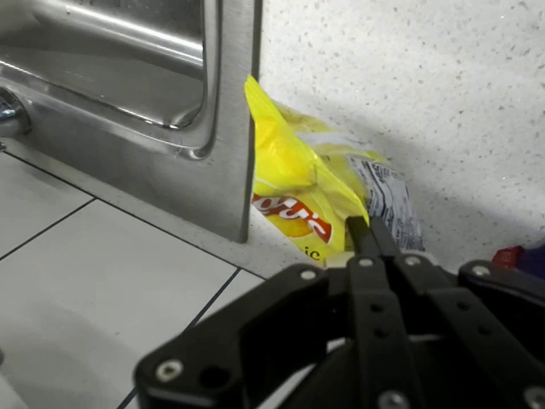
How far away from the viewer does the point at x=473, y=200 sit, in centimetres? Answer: approximately 26.1 centimetres
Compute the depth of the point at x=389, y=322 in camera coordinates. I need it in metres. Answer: approximately 0.093 metres
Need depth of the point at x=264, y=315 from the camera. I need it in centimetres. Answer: approximately 10.3 centimetres
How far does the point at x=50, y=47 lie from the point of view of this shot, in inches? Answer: approximately 17.6 inches
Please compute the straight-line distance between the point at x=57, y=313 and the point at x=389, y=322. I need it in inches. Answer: approximately 14.0 inches
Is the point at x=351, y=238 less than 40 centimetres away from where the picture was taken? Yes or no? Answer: yes
